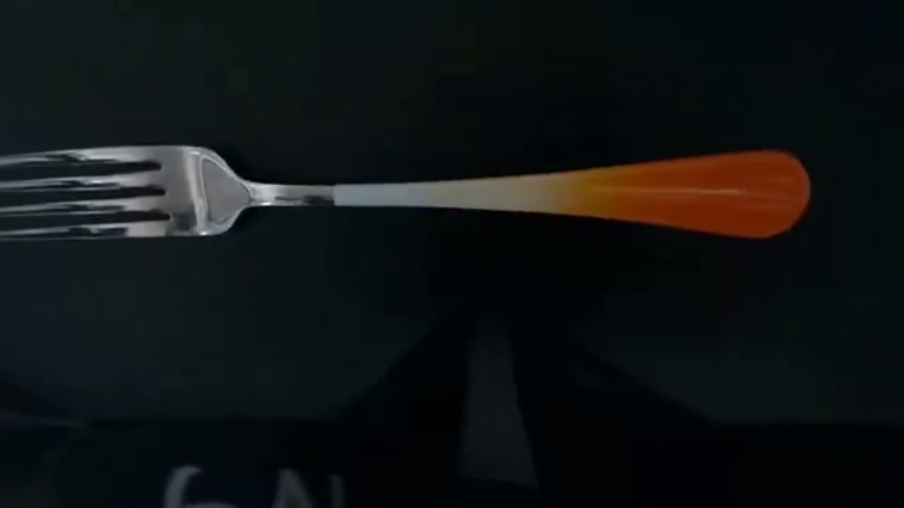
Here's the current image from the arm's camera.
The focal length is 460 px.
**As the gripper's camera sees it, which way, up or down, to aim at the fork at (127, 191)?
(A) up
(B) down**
(A) up

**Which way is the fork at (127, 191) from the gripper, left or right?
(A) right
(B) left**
(B) left

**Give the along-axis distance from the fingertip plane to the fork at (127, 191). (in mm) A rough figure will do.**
7 millimetres

